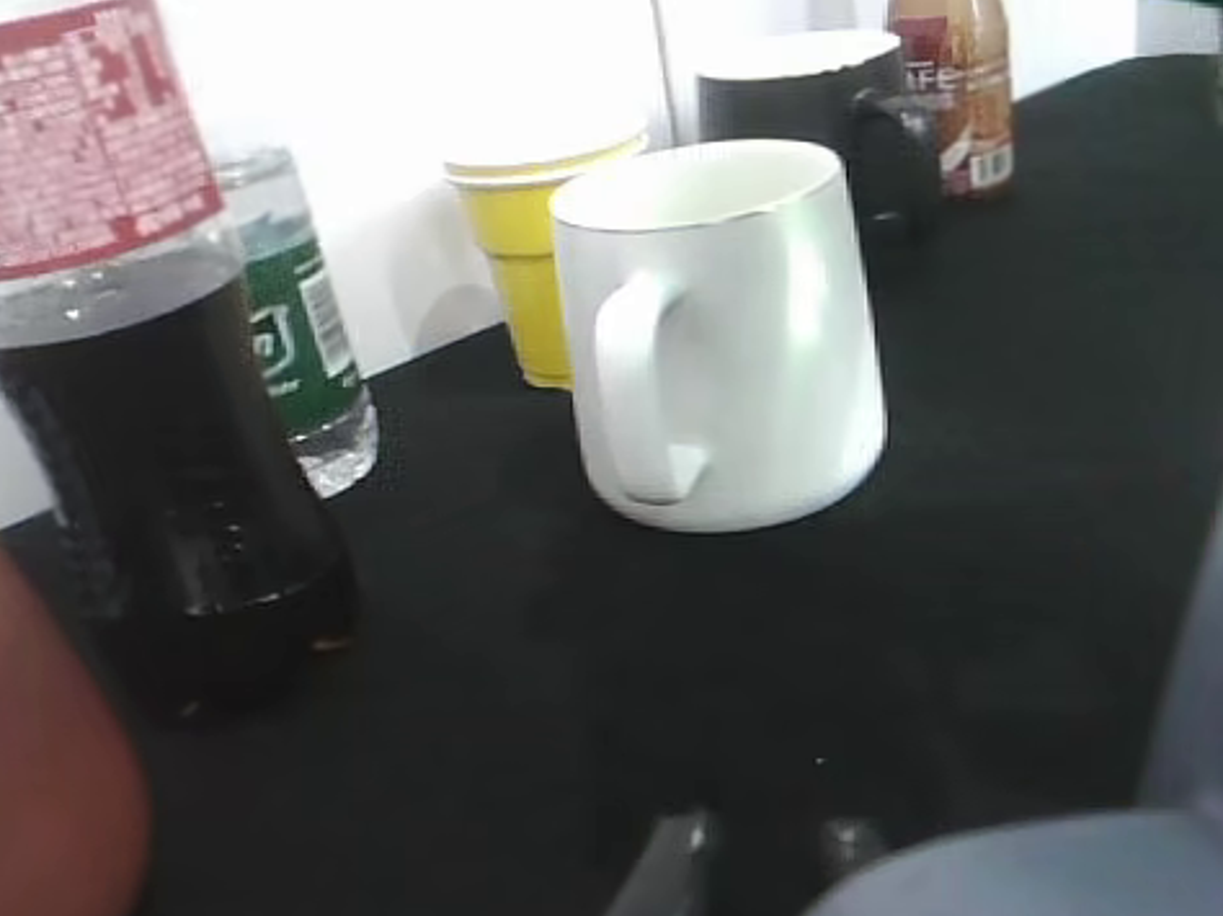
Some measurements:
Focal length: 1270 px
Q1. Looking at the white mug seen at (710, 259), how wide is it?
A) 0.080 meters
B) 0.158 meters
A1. A) 0.080 meters

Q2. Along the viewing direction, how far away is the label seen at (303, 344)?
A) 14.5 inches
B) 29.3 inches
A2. A) 14.5 inches

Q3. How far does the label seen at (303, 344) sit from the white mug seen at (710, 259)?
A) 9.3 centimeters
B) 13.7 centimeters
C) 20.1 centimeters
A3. B) 13.7 centimeters

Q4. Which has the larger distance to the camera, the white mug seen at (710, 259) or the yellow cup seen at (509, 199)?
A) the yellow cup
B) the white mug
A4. A) the yellow cup

